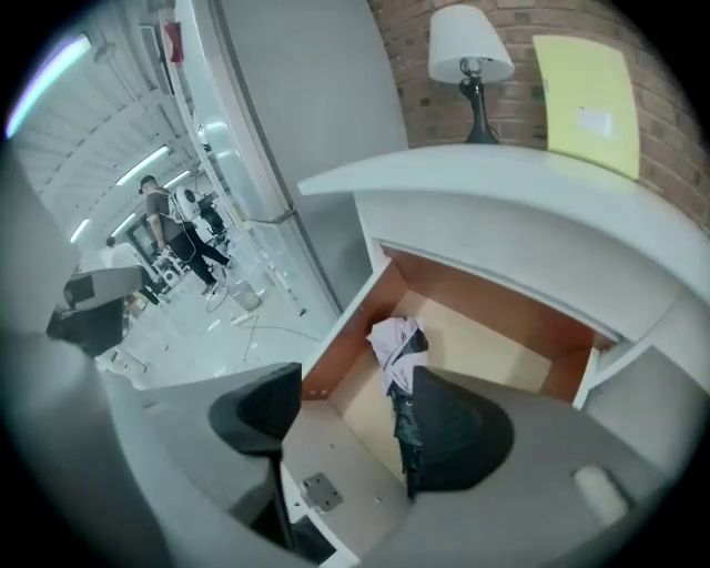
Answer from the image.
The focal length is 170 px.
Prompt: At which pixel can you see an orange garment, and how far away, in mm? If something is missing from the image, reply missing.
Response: missing

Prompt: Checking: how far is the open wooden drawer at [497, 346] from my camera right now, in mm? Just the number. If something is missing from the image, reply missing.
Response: 203

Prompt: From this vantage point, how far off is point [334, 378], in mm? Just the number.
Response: 267

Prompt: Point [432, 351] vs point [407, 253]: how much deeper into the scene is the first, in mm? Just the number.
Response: 44

